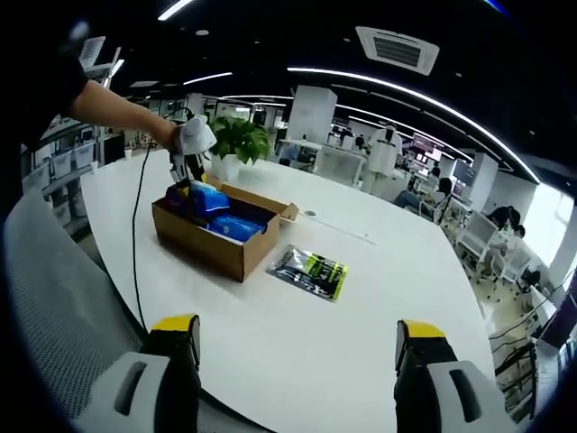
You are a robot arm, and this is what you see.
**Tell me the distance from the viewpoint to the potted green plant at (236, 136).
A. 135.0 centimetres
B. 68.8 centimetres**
B. 68.8 centimetres

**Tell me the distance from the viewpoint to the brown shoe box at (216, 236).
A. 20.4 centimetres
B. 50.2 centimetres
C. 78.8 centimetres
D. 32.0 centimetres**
D. 32.0 centimetres

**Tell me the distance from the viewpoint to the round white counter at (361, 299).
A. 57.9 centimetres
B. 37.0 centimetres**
B. 37.0 centimetres

